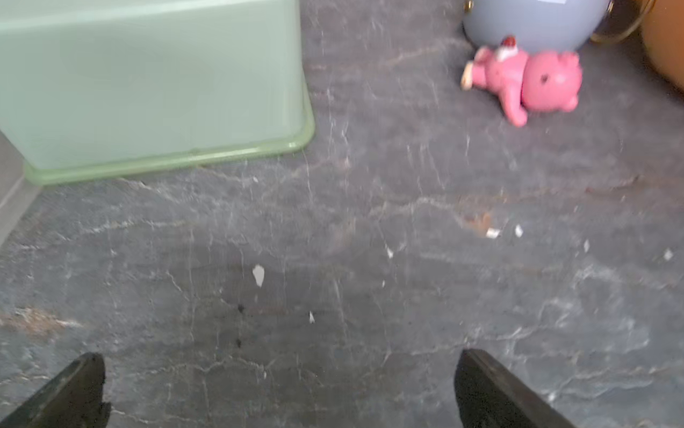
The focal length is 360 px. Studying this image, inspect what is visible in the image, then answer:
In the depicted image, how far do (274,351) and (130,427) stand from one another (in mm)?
69

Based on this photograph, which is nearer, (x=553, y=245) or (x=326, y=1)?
(x=553, y=245)

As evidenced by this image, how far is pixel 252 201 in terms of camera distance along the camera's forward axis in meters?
0.211

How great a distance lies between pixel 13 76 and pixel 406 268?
0.720ft

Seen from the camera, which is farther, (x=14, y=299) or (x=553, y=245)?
(x=553, y=245)

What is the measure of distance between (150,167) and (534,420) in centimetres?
21.6

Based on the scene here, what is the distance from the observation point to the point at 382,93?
0.261 metres

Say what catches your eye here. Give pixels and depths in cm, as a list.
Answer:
- mint box [125, 47]: 15.3 cm

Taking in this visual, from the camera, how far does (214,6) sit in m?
0.148

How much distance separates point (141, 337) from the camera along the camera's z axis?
16.9 centimetres

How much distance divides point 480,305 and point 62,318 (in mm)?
210

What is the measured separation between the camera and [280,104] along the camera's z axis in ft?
0.663

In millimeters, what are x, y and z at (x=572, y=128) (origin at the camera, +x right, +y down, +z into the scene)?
(147, -54, 260)

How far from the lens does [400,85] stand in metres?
0.266

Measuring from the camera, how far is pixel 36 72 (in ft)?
0.491

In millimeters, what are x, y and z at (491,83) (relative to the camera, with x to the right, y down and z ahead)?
(98, -84, 257)

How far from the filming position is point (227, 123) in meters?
0.207

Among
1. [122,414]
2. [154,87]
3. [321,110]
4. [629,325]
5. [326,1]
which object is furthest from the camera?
[326,1]
